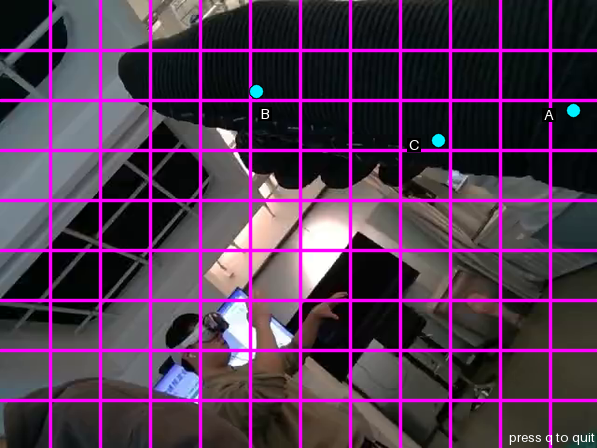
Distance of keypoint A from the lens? ~50mm
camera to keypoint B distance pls ~72mm
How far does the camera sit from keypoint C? ~62mm
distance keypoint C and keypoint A ~18mm
